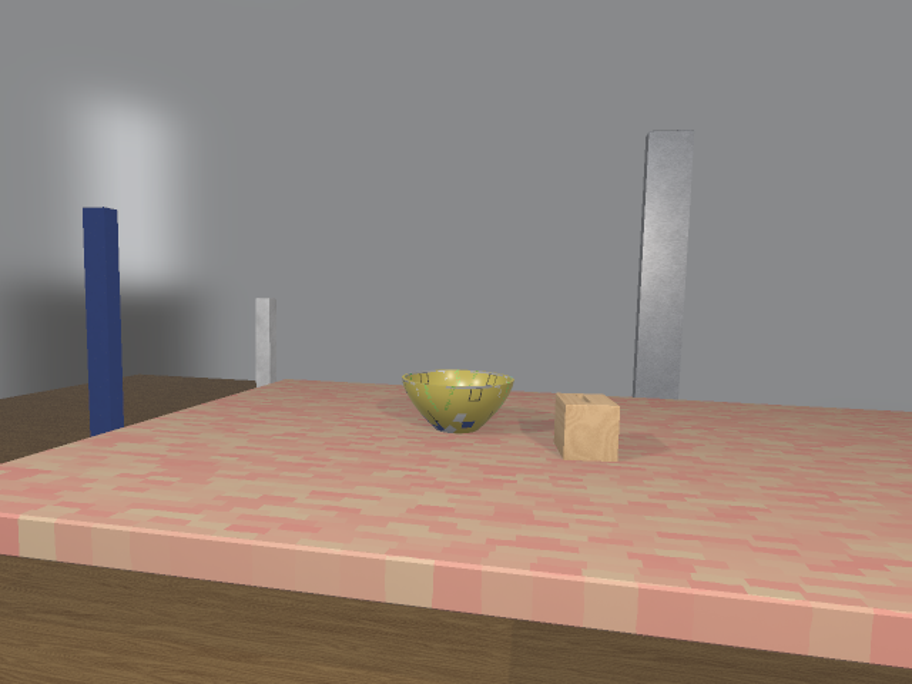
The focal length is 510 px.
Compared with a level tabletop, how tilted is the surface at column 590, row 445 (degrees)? 90 degrees
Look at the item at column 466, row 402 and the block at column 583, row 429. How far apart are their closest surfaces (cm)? 5.2 centimeters
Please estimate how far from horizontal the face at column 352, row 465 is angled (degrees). 0 degrees
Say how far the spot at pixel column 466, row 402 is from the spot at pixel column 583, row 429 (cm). 12.4 centimeters
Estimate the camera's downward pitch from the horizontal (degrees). 5 degrees
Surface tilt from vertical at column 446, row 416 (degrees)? 39 degrees
